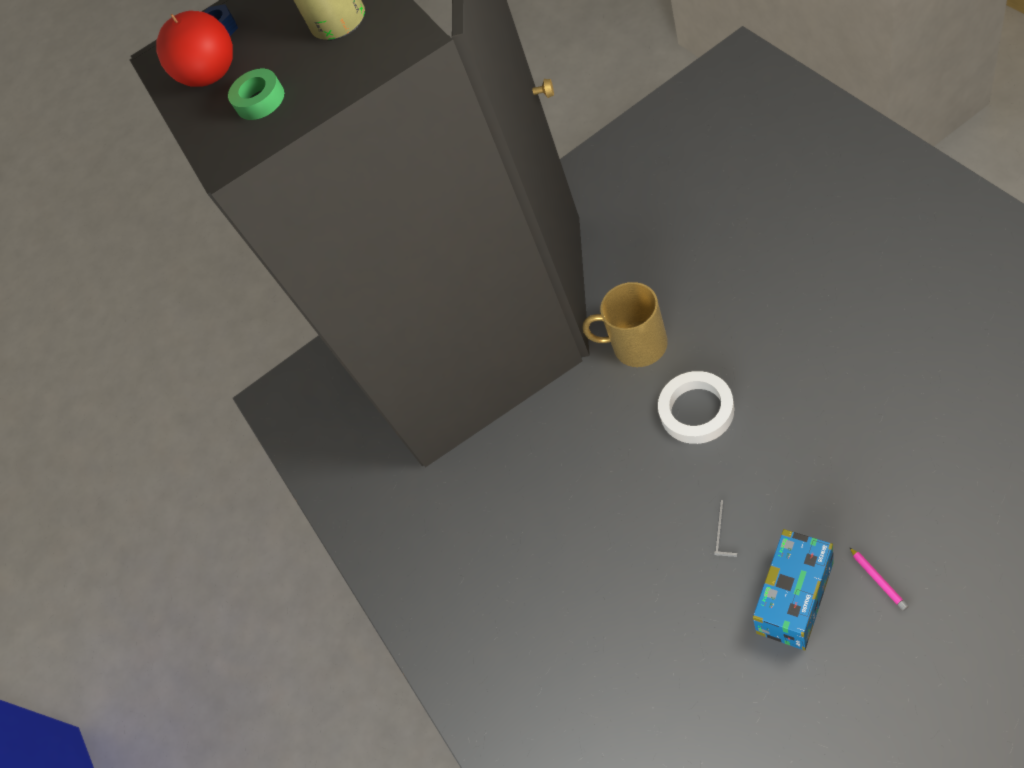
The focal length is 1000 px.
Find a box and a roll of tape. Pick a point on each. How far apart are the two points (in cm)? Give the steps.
Box: at (793, 589), depth ≈ 125.6 cm
Roll of tape: at (701, 430), depth ≈ 145.4 cm
Gap across the image ≈ 20.5 cm
Depth gap = 145.4 − 125.6 = 19.8 cm
Distance = √(gap across the image² + depth gap²) = √(20.5² + 19.8²) = 28.5 cm
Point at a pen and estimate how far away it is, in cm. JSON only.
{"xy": [879, 580], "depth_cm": 129.4}
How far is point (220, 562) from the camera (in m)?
2.511
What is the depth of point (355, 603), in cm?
235.2
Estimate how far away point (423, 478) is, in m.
1.569
